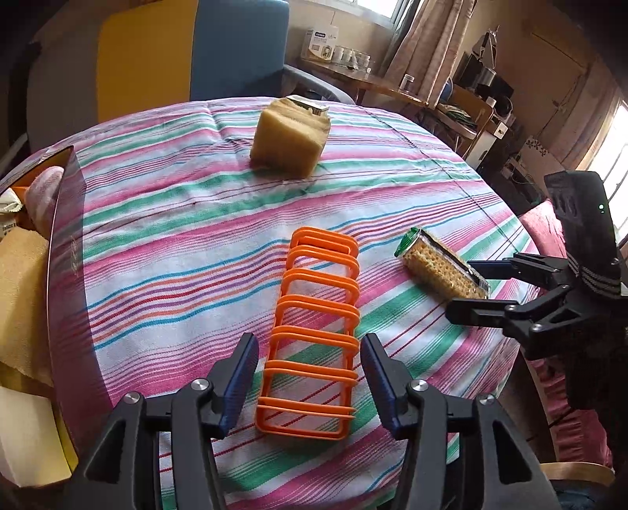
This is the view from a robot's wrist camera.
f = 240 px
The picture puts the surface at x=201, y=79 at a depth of 58.6 centimeters.
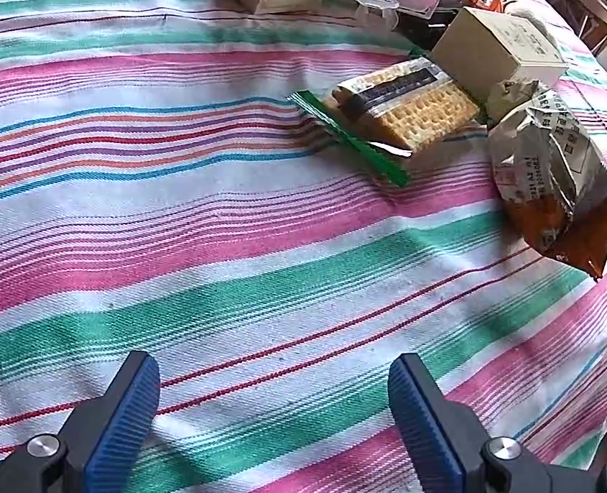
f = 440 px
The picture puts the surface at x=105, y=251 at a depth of 12.7 centimeters.
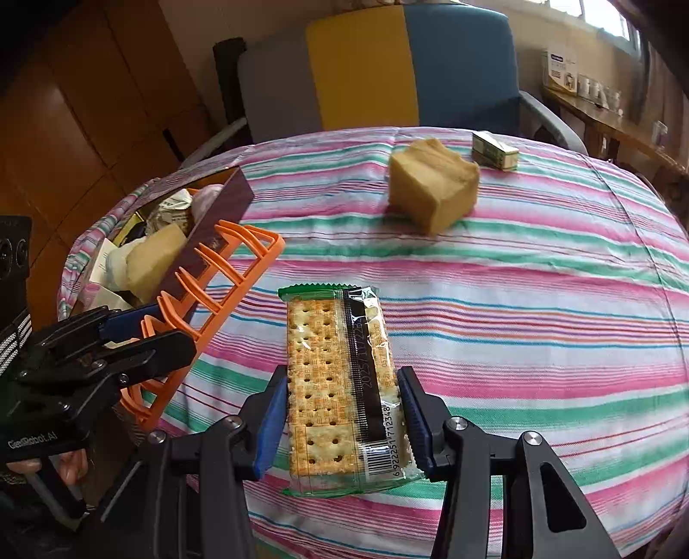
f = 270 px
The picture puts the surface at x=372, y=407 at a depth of 9.7 centimeters.
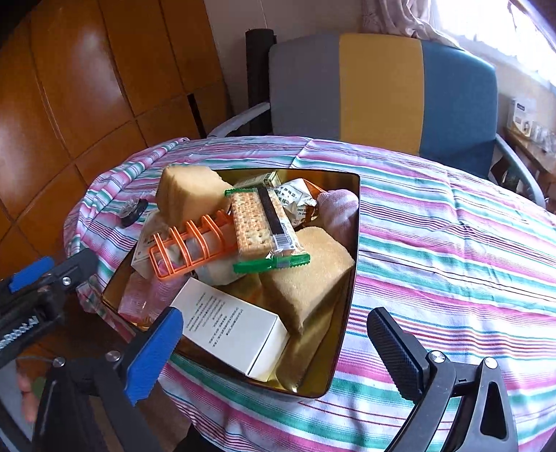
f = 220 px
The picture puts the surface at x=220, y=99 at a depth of 131.8 centimeters.
